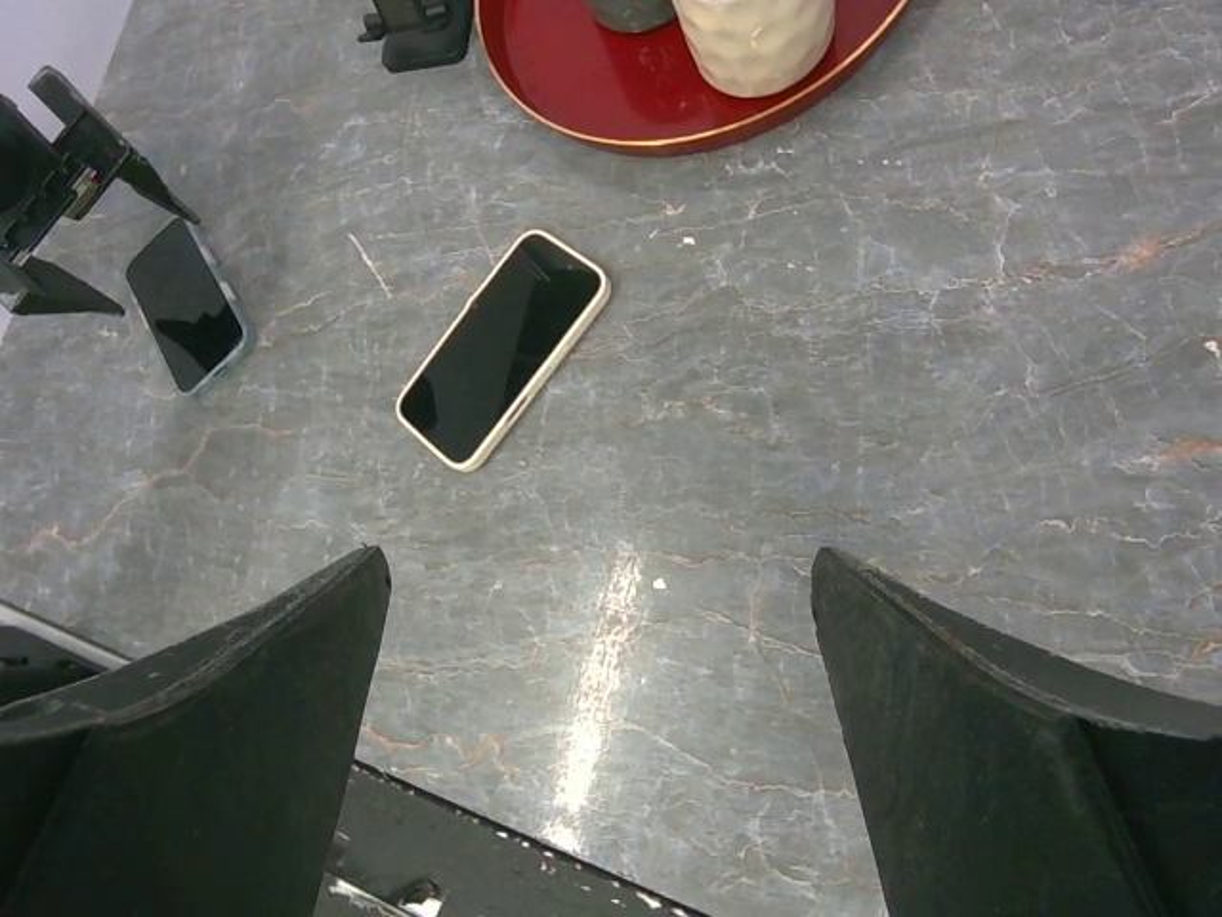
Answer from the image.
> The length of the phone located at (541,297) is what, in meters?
About 0.151 m, I think.
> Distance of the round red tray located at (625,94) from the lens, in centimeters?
47.8 cm, roughly.
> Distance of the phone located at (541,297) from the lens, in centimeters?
That's 45.9 cm.
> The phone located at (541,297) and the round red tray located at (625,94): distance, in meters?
Roughly 0.146 m in a straight line.
